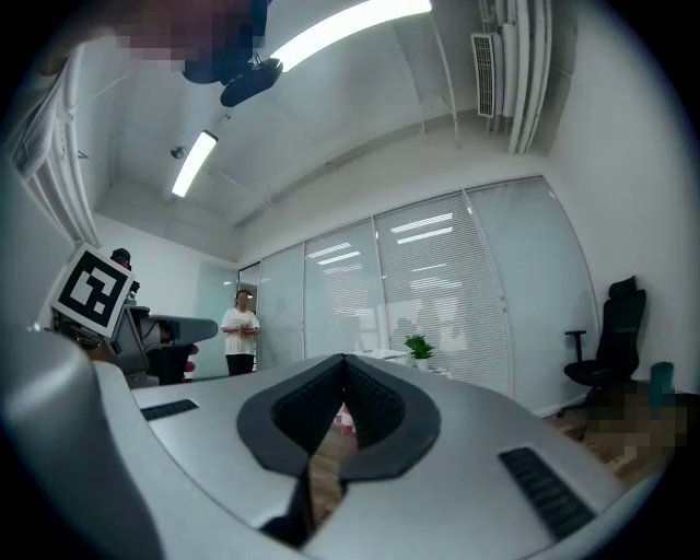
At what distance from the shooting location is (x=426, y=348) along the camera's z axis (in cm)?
118.3

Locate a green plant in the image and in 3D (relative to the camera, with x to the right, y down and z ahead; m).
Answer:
(418, 348), at (0.558, 0.587, 1.214)

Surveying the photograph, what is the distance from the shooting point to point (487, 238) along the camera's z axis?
131.1 centimetres

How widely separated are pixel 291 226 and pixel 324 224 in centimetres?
74.9

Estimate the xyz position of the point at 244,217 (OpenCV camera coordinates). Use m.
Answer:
(-2.306, -1.294, 3.173)

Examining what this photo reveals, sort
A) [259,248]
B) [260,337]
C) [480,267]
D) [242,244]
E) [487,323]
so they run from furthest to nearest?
1. [242,244]
2. [259,248]
3. [260,337]
4. [480,267]
5. [487,323]

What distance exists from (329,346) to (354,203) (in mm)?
1882

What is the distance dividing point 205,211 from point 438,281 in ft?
15.19

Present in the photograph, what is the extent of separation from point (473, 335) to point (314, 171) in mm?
3207

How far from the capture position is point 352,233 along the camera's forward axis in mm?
2082

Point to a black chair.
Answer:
[614, 338]

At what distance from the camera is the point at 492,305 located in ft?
3.87

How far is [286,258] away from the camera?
2.60 metres

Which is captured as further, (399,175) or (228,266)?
(228,266)

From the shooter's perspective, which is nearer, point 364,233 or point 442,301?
point 442,301

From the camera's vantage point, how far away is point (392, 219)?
1863mm

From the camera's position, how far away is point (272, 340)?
2.34m

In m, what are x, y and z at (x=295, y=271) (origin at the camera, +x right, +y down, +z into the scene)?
(-0.802, -0.061, 2.413)

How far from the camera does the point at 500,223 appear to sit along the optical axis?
1.27 metres
